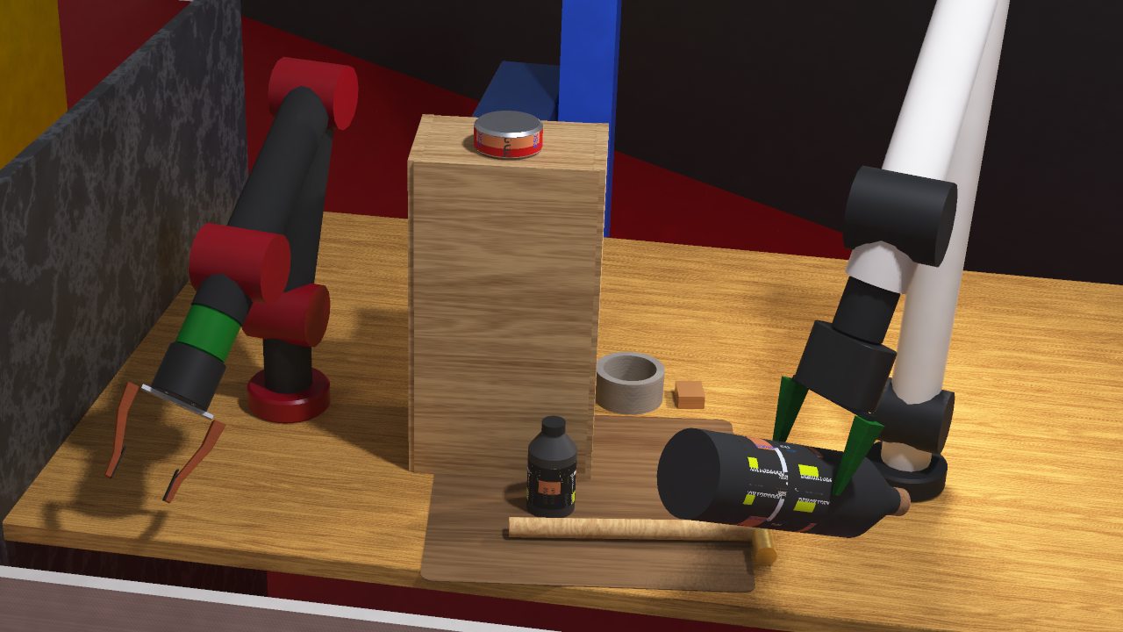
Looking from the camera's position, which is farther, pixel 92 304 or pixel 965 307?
pixel 965 307

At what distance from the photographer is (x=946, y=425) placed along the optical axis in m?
2.347

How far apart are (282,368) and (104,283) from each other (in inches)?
11.12

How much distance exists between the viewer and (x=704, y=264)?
2993 mm

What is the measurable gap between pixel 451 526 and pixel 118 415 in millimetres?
436

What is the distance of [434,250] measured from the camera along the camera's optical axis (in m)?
2.234

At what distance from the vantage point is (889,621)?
6.970 ft

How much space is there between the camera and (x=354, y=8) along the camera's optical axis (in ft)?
21.086

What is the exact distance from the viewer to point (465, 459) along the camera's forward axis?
236.8 centimetres

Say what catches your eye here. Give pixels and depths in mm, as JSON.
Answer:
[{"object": "can", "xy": [508, 135], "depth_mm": 2181}, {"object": "bottle", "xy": [770, 485], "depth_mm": 1740}]

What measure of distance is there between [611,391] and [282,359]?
1.503 ft

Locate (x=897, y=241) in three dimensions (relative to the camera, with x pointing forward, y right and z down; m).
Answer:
(1.747, 0.326, -0.072)

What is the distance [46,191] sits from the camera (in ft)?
7.484

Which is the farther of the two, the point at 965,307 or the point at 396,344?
the point at 965,307

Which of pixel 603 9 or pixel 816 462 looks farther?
pixel 603 9

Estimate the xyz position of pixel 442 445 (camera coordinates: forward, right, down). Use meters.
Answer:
(2.360, -0.155, 0.169)

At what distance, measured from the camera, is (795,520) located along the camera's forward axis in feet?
5.847

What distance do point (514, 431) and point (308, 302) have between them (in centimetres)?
33.2
